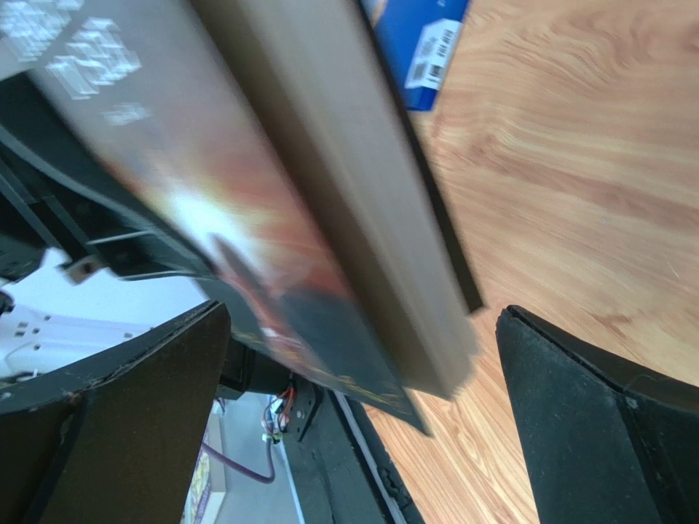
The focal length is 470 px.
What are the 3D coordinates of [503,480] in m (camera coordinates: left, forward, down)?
(-0.098, 0.294, 0.139)

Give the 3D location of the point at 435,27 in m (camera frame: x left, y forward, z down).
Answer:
(-0.093, 0.500, -0.253)

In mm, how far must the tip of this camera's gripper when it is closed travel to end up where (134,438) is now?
74

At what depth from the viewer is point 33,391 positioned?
8.0 cm

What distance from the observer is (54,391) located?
78 millimetres

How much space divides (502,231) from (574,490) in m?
0.274

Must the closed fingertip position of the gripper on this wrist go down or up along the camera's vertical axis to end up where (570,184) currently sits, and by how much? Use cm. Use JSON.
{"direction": "up", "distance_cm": 6.7}

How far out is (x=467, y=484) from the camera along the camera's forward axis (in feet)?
1.054

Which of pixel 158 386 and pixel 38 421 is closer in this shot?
pixel 38 421

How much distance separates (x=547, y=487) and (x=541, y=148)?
10.97 inches

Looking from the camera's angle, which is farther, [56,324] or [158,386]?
[56,324]

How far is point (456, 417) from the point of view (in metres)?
0.346

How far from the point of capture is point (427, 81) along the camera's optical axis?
19.04 inches

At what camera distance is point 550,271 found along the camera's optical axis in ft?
0.986

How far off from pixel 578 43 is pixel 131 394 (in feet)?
1.179

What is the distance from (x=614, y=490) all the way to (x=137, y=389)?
90mm

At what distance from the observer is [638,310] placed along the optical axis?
0.242m

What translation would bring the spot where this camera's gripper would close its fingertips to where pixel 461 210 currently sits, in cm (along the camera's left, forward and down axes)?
(-9.4, 25.1, -6.1)

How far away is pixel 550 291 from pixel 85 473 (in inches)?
11.00

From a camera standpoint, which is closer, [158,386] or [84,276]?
[158,386]

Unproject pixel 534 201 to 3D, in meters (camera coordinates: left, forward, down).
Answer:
(-0.131, 0.327, -0.043)

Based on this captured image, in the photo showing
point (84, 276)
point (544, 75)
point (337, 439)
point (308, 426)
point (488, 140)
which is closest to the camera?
point (84, 276)

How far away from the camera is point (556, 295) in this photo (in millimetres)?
292

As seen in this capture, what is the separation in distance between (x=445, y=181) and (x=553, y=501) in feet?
1.170

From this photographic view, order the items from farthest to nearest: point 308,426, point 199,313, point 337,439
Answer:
point 308,426 → point 337,439 → point 199,313

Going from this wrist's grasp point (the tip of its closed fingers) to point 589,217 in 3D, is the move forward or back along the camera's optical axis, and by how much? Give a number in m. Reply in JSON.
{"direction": "forward", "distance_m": 0.134}

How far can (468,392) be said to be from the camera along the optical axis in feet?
1.120
